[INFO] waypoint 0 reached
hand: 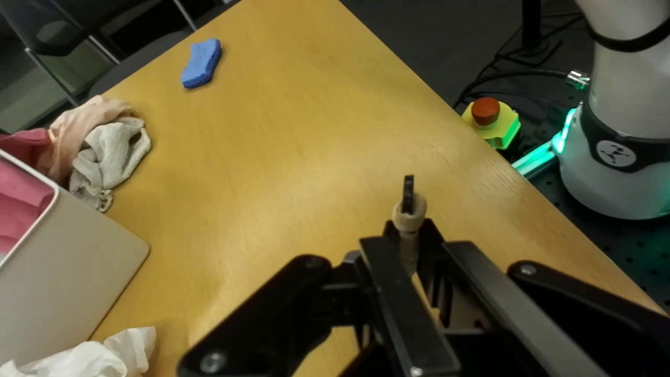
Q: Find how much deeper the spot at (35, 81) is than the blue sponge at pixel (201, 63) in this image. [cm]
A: 251.1 cm.
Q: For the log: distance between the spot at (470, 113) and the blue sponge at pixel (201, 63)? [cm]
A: 52.9 cm.
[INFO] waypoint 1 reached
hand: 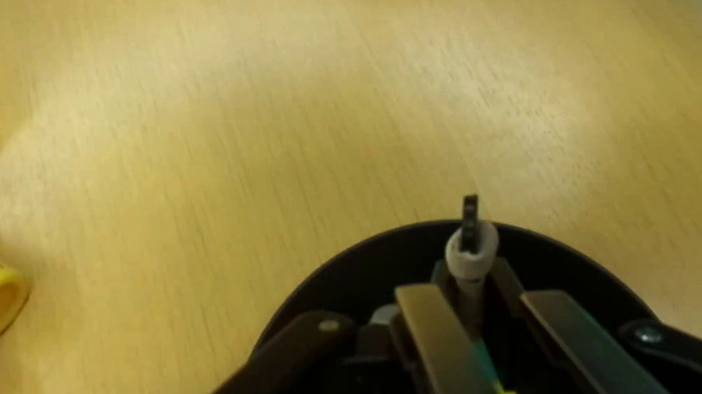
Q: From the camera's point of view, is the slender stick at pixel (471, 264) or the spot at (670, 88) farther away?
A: The spot at (670, 88).
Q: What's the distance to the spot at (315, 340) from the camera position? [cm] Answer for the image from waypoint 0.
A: 12.2 cm.
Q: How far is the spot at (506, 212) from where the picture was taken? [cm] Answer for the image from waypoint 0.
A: 40.0 cm.
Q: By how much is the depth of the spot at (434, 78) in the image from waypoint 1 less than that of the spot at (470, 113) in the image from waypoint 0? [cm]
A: 23.4 cm.
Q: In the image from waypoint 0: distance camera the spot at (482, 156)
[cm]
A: 44.3 cm.
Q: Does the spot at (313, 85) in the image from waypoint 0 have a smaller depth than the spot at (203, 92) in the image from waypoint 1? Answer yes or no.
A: No.
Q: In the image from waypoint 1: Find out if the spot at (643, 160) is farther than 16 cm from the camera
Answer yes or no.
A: Yes.
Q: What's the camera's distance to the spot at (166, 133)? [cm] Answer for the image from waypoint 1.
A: 34.8 cm.
